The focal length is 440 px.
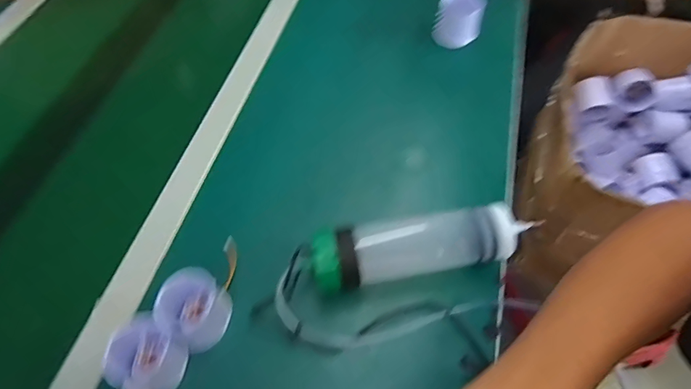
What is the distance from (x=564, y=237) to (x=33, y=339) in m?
0.632

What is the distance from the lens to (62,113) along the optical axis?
63.1 centimetres

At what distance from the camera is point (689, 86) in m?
0.662

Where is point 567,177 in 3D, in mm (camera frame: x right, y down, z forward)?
(259, -20, 508)

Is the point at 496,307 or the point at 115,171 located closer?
the point at 496,307

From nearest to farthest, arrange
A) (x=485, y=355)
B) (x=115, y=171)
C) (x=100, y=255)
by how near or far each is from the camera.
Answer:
(x=485, y=355)
(x=100, y=255)
(x=115, y=171)

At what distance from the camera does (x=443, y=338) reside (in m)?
0.415

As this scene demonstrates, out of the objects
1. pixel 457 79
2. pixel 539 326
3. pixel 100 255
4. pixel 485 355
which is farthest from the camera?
pixel 457 79

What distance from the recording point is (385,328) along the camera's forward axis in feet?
1.373

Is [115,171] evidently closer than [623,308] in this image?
No

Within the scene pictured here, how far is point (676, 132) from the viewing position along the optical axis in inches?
27.11

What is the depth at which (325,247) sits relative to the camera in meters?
0.404

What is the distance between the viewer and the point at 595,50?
671mm

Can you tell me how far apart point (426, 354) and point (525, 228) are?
158 millimetres

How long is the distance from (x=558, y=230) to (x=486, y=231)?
24.4cm

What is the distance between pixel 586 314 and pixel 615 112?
57.2 cm

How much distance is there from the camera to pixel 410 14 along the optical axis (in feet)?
2.435

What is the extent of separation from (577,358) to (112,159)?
0.667m

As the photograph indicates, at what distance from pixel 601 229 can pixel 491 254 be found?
204 mm

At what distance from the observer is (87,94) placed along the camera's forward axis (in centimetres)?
68.8

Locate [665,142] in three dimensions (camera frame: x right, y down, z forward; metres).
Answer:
(0.512, -0.083, 0.699)

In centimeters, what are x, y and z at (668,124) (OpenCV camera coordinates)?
(51.4, -11.1, 69.4)

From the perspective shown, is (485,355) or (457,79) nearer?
(485,355)
